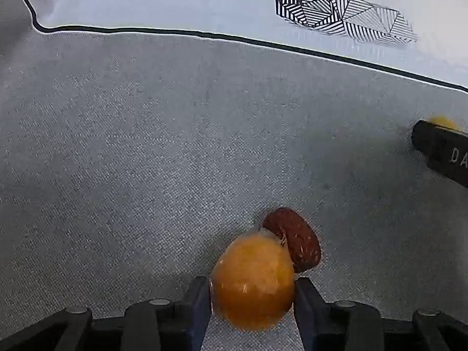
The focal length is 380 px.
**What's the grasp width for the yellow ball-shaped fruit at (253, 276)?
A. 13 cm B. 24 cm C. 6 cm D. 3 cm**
D. 3 cm

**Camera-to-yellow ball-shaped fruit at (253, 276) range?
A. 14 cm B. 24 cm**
A. 14 cm

